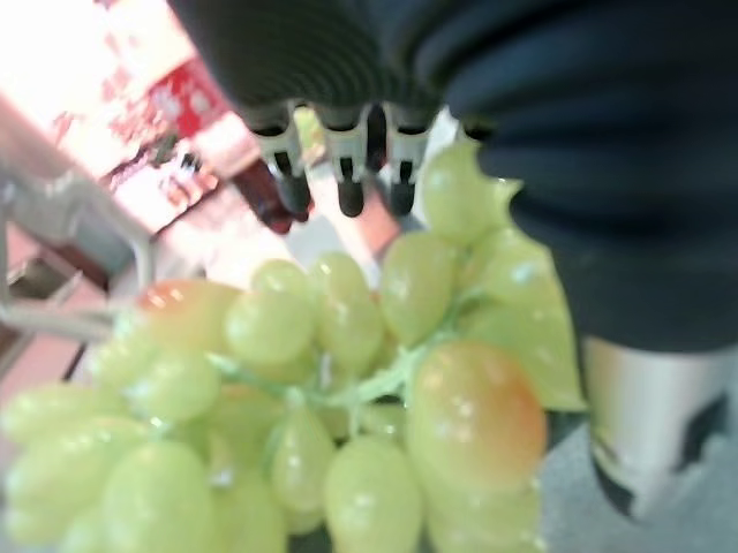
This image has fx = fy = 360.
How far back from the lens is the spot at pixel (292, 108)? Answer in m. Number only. 0.102
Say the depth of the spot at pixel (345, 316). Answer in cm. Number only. 10.6
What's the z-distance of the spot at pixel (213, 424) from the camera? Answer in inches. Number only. 3.7
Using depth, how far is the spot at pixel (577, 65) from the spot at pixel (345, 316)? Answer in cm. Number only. 7.8
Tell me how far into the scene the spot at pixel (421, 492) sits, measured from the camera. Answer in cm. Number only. 9.2
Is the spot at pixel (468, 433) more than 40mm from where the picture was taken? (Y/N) Y.
